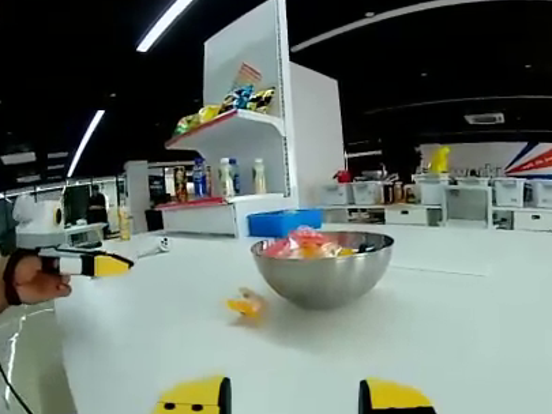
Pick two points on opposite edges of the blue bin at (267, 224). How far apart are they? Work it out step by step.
Physical size ≈ 31.4 cm
Edge pixels: (250, 228), (322, 218)
Size in the image = √((322 − 250)² + (228 − 218)²) = 73 px
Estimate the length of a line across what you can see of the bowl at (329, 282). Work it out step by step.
Physical size ≈ 15.4 cm
Edge pixels: (265, 278), (388, 263)
Size in the image = √((388 − 265)² + (278 − 263)²) = 124 px
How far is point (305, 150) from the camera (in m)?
3.215
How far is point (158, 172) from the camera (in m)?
6.659
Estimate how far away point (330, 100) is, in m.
3.521
